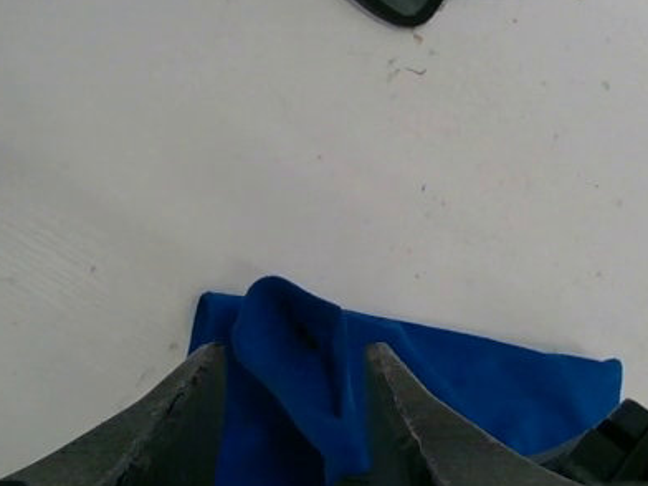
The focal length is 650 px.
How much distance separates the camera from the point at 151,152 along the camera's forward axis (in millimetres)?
385

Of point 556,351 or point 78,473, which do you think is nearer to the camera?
point 78,473

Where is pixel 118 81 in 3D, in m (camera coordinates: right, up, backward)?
(-0.124, 0.097, -0.389)

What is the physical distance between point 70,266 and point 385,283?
0.191 metres

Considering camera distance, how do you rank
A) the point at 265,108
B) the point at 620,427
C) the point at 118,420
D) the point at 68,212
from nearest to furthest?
the point at 118,420
the point at 620,427
the point at 68,212
the point at 265,108

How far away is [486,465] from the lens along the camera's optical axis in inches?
3.14

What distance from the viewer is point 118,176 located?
1.229 feet

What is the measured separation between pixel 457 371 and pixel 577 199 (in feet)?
0.594

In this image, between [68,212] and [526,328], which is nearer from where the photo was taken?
[68,212]

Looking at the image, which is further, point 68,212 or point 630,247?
point 630,247

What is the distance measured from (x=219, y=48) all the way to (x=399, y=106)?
0.131 meters

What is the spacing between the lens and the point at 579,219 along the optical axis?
49.3cm

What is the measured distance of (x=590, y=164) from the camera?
51.2 centimetres

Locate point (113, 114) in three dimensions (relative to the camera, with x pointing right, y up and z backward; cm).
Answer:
(-12.5, 7.6, -38.2)

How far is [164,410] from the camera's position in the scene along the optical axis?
0.332ft

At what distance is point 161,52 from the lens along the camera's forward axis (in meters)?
0.404

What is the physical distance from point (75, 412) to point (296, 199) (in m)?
0.179

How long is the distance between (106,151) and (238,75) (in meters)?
0.100

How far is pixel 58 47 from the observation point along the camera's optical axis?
381 mm

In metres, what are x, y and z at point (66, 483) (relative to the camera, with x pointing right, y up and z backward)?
(-0.030, -0.028, -0.074)

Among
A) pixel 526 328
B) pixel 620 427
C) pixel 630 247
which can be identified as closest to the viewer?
pixel 620 427

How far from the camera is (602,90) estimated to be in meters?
0.538

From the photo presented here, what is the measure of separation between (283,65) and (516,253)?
21.1cm
